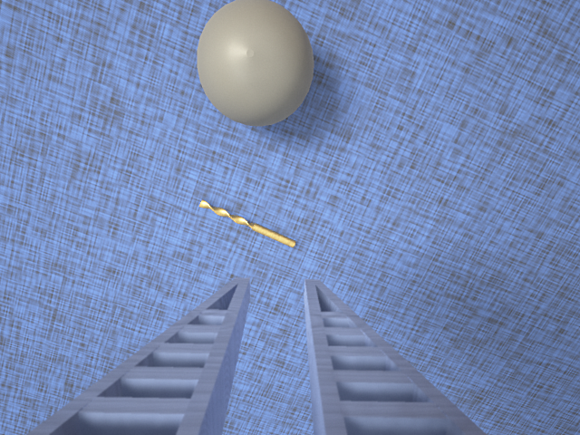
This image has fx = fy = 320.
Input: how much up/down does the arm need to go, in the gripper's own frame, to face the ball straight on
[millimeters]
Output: Up: 78 millimeters
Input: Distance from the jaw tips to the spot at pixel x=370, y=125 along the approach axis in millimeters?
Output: 107 millimeters
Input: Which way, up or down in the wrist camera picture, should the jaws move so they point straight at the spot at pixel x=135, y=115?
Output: Up
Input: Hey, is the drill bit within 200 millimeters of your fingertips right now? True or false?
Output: True
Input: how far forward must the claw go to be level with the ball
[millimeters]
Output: 50 millimeters
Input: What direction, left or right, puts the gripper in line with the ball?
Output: Left
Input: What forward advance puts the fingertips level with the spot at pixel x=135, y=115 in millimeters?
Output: 105 millimeters
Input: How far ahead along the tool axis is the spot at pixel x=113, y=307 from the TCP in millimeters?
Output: 106 millimeters
